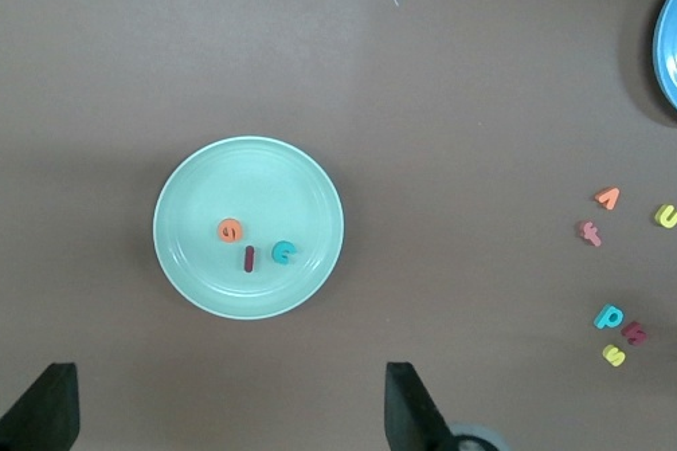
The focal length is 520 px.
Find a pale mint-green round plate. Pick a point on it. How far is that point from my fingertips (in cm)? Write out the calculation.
Where the fingertips would meet: pixel (233, 374), depth ≈ 16.4 cm
Pale mint-green round plate: pixel (259, 181), depth ≈ 55.4 cm
Forward = object depth - fingertip depth = 55.4 - 16.4 = 39.0 cm
Right of the fingertips ≈ 0.4 cm
Down from the fingertips ≈ -5.8 cm
Straight-line distance = sqrt(forward^2 + right^2 + down^2) = sqrt(39.0^2 + 0.4^2 + (-5.8)^2) = 39.4 cm
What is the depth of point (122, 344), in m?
0.577
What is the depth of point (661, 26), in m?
0.547
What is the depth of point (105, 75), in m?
0.526
